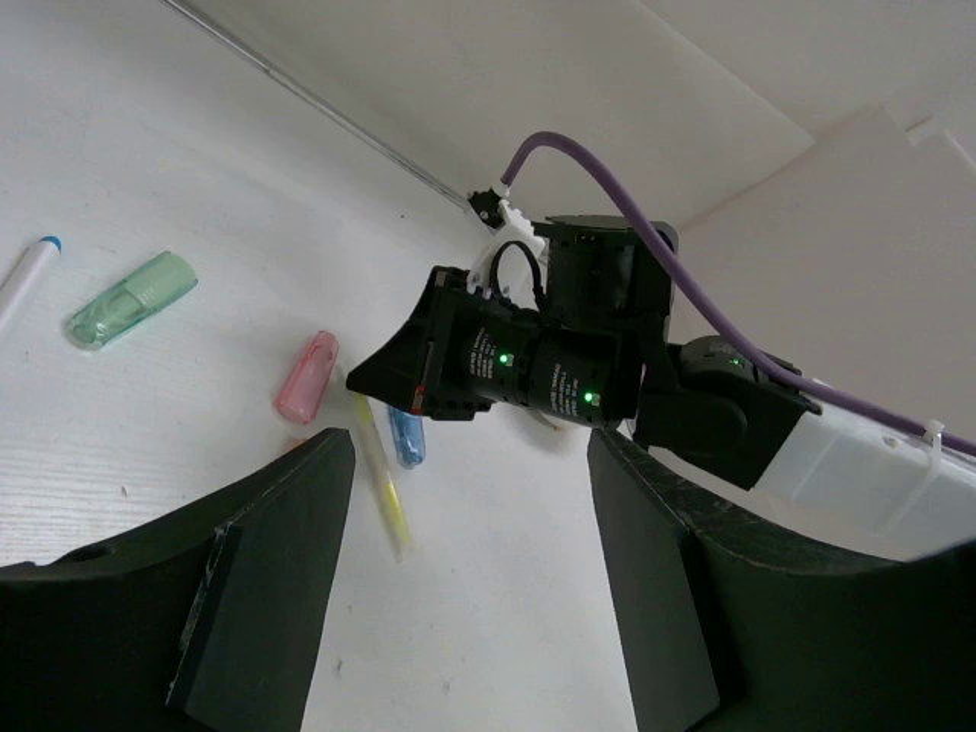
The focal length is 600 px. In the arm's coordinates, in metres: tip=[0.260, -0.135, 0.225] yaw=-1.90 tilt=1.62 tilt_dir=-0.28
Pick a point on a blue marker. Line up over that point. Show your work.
Blue marker: at (412, 450)
Spot straight below the gripper: (97, 643)
Gap right in the picture ≈ 0.158 m
Gap up in the picture ≈ 0.183 m
Picture right, in the arm's axes = (cos(yaw), sin(yaw)) = (cos(-1.90), sin(-1.90)) = (-0.323, -0.946)
Picture up, in the arm's axes = (-sin(yaw), cos(yaw)) = (0.946, -0.323)
Move = gap right × picture right + gap up × picture up = 0.158 × (-0.323, -0.946) + 0.183 × (0.946, -0.323) = (0.122, -0.209) m
New position = tip + move = (0.260, -0.135) + (0.122, -0.209) = (0.382, -0.344) m
Length of the move = √(0.122² + (-0.209)²) = 0.242 m
Lined up to begin with (within 0.02 m)? 0.242 ≥ 0.02, so no
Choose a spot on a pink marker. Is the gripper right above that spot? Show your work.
Pink marker: at (302, 392)
Spot straight below the gripper: (97, 643)
Gap right in the picture ≈ 0.055 m
Gap up in the picture ≈ 0.173 m
Picture right, in the arm's axes = (cos(yaw), sin(yaw)) = (cos(-1.90), sin(-1.90)) = (-0.323, -0.946)
Picture up, in the arm's axes = (-sin(yaw), cos(yaw)) = (0.946, -0.323)
Move = gap right × picture right + gap up × picture up = 0.055 × (-0.323, -0.946) + 0.173 × (0.946, -0.323) = (0.146, -0.108) m
New position = tip + move = (0.260, -0.135) + (0.146, -0.108) = (0.406, -0.243) m
Length of the move = √(0.146² + (-0.108)²) = 0.182 m
Lined up (within 0.02 m)? 0.182 ≥ 0.02, so no
